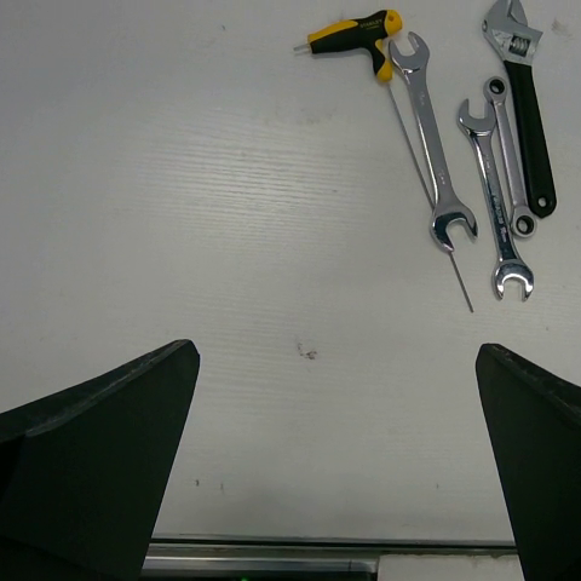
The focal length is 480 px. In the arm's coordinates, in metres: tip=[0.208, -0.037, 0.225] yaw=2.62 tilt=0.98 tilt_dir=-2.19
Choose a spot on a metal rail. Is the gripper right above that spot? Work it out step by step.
Metal rail: at (262, 559)
Going straight down, the gripper lands at: (306, 344)
Offset right in the image ~ -0.031 m
Offset up in the image ~ -0.161 m
Image right, in the arm's axes = (cos(yaw), sin(yaw)) = (cos(2.62), sin(2.62)) = (-0.867, 0.498)
Image up, in the arm's axes = (-sin(yaw), cos(yaw)) = (-0.498, -0.867)
Move = offset right * image right + offset up * image up = -0.031 * (-0.867, 0.498) + (-0.161) * (-0.498, -0.867) = (0.107, 0.124) m
Goal = tip + move = (0.208, -0.037) + (0.107, 0.124) = (0.315, 0.087) m
Length of the move = sqrt(0.107**2 + 0.124**2) = 0.164 m
Lined up (within 0.02 m)? 0.164 >= 0.02, so no
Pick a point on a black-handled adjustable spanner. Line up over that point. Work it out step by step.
Black-handled adjustable spanner: at (522, 97)
Going straight down, the gripper lands at: (306, 344)
Offset right in the image ~ 0.175 m
Offset up in the image ~ 0.205 m
Image right, in the arm's axes = (cos(yaw), sin(yaw)) = (cos(2.62), sin(2.62)) = (-0.867, 0.498)
Image up, in the arm's axes = (-sin(yaw), cos(yaw)) = (-0.498, -0.867)
Move = offset right * image right + offset up * image up = 0.175 * (-0.867, 0.498) + 0.205 * (-0.498, -0.867) = (-0.254, -0.091) m
Goal = tip + move = (0.208, -0.037) + (-0.254, -0.091) = (-0.046, -0.128) m
Length of the move = sqrt((-0.254)**2 + (-0.091)**2) = 0.270 m
Lined up before the move (within 0.02 m)? 0.270 >= 0.02, so no
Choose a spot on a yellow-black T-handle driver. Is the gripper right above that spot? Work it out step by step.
Yellow-black T-handle driver: at (356, 30)
Going straight down, the gripper lands at: (306, 344)
Offset right in the image ~ 0.034 m
Offset up in the image ~ 0.243 m
Image right, in the arm's axes = (cos(yaw), sin(yaw)) = (cos(2.62), sin(2.62)) = (-0.867, 0.498)
Image up, in the arm's axes = (-sin(yaw), cos(yaw)) = (-0.498, -0.867)
Move = offset right * image right + offset up * image up = 0.034 * (-0.867, 0.498) + 0.243 * (-0.498, -0.867) = (-0.150, -0.194) m
Goal = tip + move = (0.208, -0.037) + (-0.150, -0.194) = (0.058, -0.231) m
Length of the move = sqrt((-0.150)**2 + (-0.194)**2) = 0.245 m
Lined up (within 0.02 m)? 0.245 >= 0.02, so no
